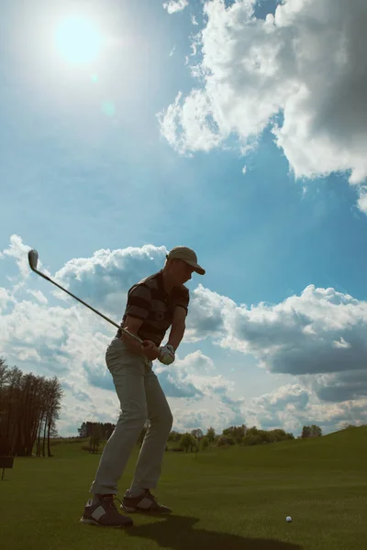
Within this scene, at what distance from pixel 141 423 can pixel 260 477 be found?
44.5 feet

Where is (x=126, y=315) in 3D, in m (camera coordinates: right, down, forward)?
(-0.64, 0.45, 5.08)

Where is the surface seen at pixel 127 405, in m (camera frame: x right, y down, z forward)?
(-0.58, 1.33, 4.68)

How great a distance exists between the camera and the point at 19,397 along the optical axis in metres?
67.8

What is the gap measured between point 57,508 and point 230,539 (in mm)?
2411

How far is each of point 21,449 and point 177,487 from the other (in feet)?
233

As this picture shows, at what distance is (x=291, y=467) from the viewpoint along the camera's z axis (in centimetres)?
3212

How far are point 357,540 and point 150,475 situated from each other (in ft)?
7.80

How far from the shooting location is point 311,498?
612 cm

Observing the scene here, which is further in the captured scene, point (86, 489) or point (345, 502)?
point (86, 489)

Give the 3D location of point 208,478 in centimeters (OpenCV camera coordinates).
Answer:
(81, 657, 1474)

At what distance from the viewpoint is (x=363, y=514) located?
15.2ft

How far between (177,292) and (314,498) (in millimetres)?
3425

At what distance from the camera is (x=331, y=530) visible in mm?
3803

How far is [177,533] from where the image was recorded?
3682 millimetres

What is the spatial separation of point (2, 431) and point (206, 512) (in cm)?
7317

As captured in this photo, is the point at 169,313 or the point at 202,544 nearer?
the point at 202,544

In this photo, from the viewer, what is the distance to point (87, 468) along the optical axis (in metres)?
24.2

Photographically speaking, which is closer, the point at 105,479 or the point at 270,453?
the point at 105,479

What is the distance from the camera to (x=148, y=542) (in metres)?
3.35

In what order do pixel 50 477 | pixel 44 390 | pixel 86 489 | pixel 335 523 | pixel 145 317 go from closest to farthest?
pixel 335 523
pixel 145 317
pixel 86 489
pixel 50 477
pixel 44 390

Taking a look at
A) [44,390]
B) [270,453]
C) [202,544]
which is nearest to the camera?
[202,544]

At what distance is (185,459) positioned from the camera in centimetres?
4622
